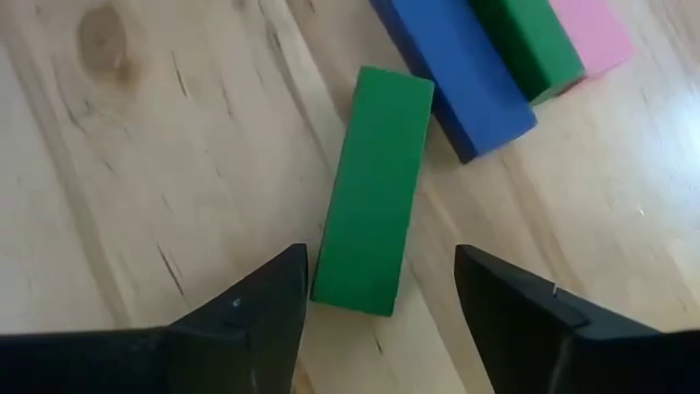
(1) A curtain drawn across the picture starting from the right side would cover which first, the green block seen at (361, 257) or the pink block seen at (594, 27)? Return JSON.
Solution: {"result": "the pink block"}
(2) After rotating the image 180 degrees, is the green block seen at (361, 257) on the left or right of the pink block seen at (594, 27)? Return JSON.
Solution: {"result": "right"}
